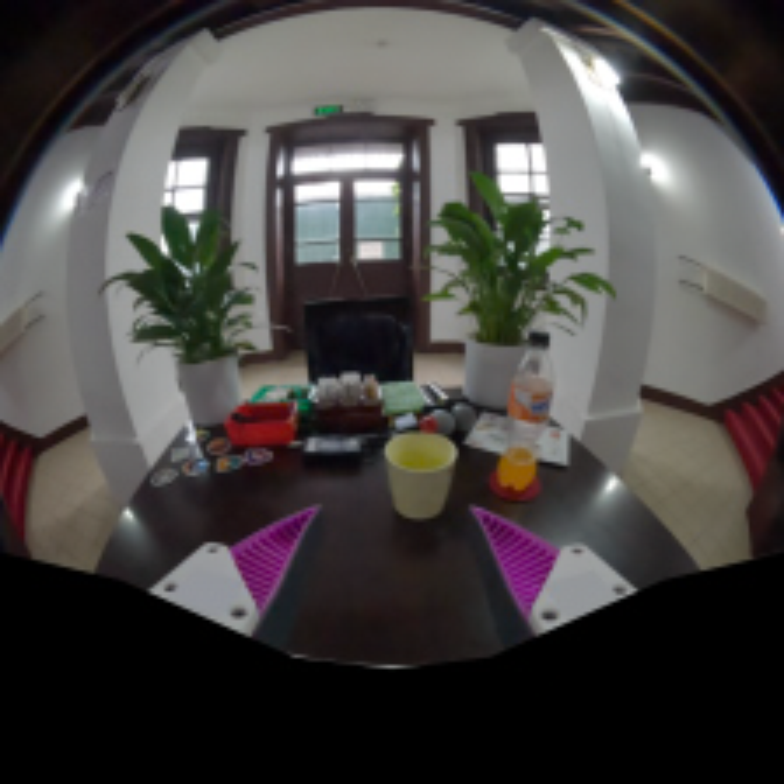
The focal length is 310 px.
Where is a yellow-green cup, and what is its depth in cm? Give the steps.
Pixel: (421, 474)
Endpoints: (390, 476), (453, 476)
Size in pixels = 453 - 390 = 63 px
Actual size: about 6.6 cm
Depth = focal length * actual size / size in pixels = 310 * 6.6 / 63 = 32.5 cm
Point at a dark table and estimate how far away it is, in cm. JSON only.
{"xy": [386, 603], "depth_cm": 22.5}
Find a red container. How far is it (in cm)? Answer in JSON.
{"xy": [260, 425], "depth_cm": 47.1}
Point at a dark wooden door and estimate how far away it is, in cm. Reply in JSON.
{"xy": [351, 211], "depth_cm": 312.8}
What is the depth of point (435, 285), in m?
3.414
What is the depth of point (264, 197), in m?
2.640
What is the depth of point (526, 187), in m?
2.751
